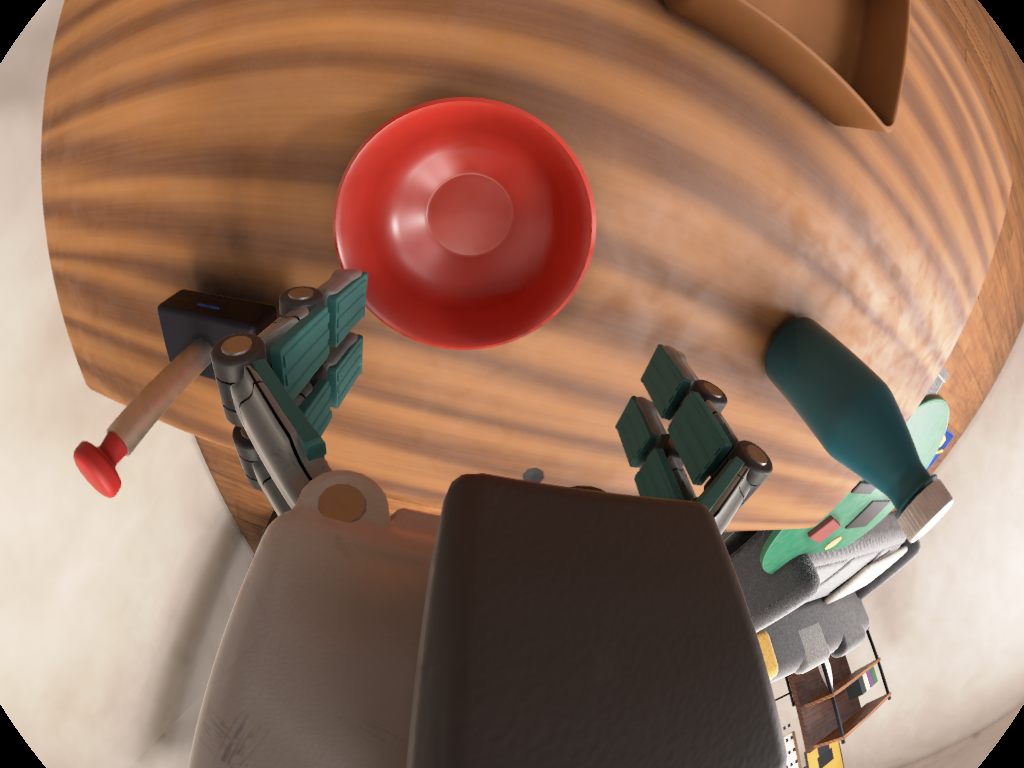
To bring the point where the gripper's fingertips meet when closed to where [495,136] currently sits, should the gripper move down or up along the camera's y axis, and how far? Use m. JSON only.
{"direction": "up", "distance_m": 0.099}

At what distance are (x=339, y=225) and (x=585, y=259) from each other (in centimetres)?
10.4

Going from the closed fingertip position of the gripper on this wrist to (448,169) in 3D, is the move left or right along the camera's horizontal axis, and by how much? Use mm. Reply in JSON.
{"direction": "left", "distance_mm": 28}

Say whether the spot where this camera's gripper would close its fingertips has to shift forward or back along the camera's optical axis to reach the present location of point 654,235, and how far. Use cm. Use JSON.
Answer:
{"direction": "forward", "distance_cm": 3.2}

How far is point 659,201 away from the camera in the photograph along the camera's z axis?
17.0 centimetres

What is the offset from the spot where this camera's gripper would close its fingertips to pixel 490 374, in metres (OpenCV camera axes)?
(-0.011, 0.005, 0.086)

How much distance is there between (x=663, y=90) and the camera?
0.133 meters

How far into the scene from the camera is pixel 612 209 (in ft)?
0.572

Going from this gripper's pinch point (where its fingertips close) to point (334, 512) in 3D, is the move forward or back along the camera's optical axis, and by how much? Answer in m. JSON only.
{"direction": "back", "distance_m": 0.102}

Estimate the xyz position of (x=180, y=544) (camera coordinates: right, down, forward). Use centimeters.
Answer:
(-173.5, 84.0, 120.6)

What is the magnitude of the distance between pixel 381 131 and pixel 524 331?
10.5cm

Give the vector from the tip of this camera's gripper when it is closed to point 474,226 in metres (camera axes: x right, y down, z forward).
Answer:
(-0.017, -0.069, 0.025)

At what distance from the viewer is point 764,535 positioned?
1.430 meters

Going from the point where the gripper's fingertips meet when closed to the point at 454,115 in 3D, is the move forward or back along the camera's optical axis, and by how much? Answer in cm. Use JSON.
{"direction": "back", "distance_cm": 3.4}

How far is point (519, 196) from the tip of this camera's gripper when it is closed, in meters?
0.082

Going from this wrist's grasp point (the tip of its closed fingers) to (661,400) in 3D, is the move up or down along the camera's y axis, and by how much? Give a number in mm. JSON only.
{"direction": "down", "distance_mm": 18}

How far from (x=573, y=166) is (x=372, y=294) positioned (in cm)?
10.2

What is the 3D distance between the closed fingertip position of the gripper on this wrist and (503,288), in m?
0.050

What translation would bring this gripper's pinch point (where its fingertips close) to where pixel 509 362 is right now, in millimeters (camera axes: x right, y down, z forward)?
(1, -2, 81)

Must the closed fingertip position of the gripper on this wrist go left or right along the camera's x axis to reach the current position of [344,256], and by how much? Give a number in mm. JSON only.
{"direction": "left", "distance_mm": 70}
